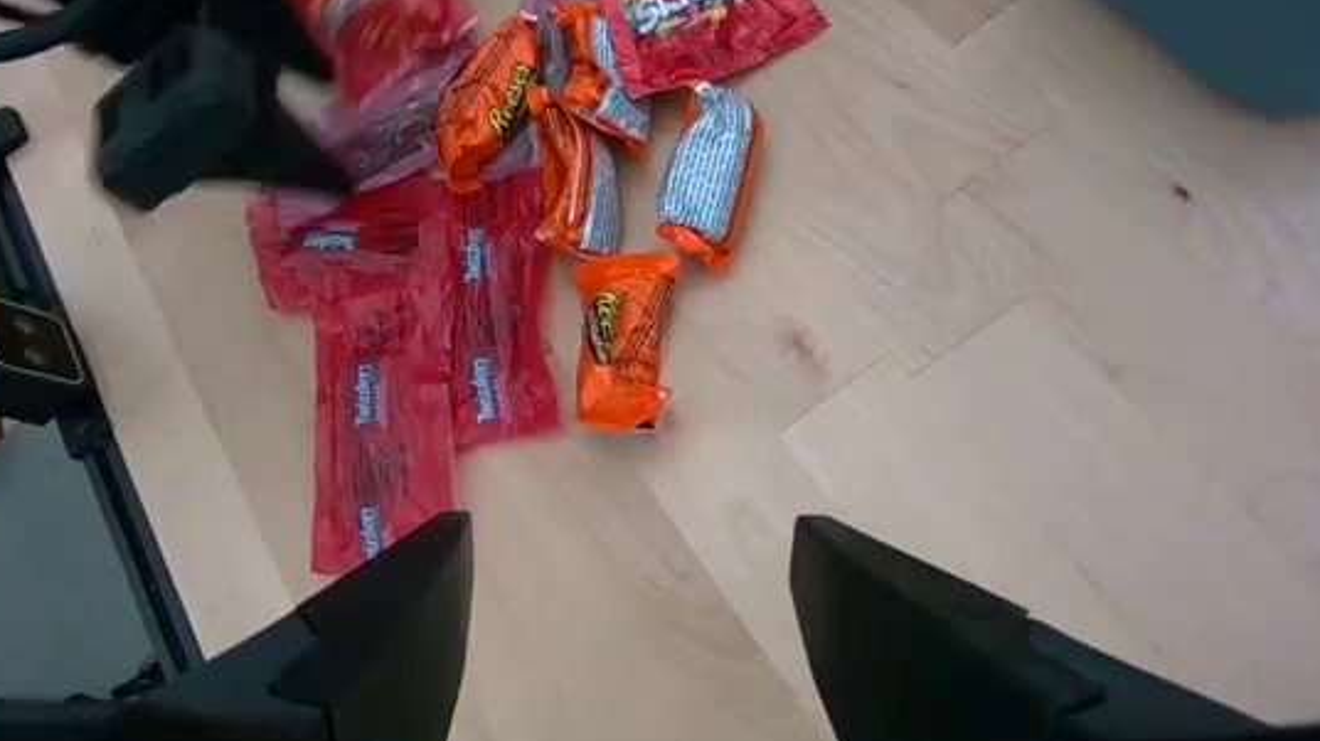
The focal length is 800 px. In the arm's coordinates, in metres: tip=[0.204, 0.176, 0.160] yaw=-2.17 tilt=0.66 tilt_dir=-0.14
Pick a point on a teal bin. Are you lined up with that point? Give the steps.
Teal bin: at (1242, 16)
Going straight down, the gripper lands at: (757, 559)
Error right in the image ≈ 0.146 m
Error up in the image ≈ 0.151 m
Image right, in the arm's axes = (cos(yaw), sin(yaw)) = (cos(-2.17), sin(-2.17)) = (-0.564, -0.826)
Image up, in the arm's axes = (-sin(yaw), cos(yaw)) = (0.826, -0.564)
Move = error right · image right + error up · image up = 0.146 · (-0.564, -0.826) + 0.151 · (0.826, -0.564) = (0.042, -0.206) m
New position = tip + move = (0.204, 0.176) + (0.042, -0.206) = (0.246, -0.030) m
Length of the move = √(0.042² + (-0.206)²) = 0.210 m
Lined up (within 0.02 m)? 0.210 ≥ 0.02, so no
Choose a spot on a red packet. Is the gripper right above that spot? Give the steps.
Red packet: at (385, 404)
Going straight down, the gripper lands at: (757, 559)
Error right in the image ≈ -0.139 m
Error up in the image ≈ 0.060 m
Image right, in the arm's axes = (cos(yaw), sin(yaw)) = (cos(-2.17), sin(-2.17)) = (-0.564, -0.826)
Image up, in the arm's axes = (-sin(yaw), cos(yaw)) = (0.826, -0.564)
Move = error right · image right + error up · image up = -0.139 · (-0.564, -0.826) + 0.060 · (0.826, -0.564) = (0.128, 0.081) m
New position = tip + move = (0.204, 0.176) + (0.128, 0.081) = (0.332, 0.257) m
Length of the move = √(0.128² + 0.081²) = 0.151 m
Lined up (within 0.02 m)? 0.151 ≥ 0.02, so no
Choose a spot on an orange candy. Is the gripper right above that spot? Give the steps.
Orange candy: at (624, 281)
Going straight down, the gripper lands at: (757, 559)
Error right in the image ≈ -0.041 m
Error up in the image ≈ 0.099 m
Image right, in the arm's axes = (cos(yaw), sin(yaw)) = (cos(-2.17), sin(-2.17)) = (-0.564, -0.826)
Image up, in the arm's axes = (-sin(yaw), cos(yaw)) = (0.826, -0.564)
Move = error right · image right + error up · image up = -0.041 · (-0.564, -0.826) + 0.099 · (0.826, -0.564) = (0.105, -0.022) m
New position = tip + move = (0.204, 0.176) + (0.105, -0.022) = (0.309, 0.154) m
Length of the move = √(0.105² + (-0.022)²) = 0.107 m
Lined up (within 0.02 m)? 0.107 ≥ 0.02, so no
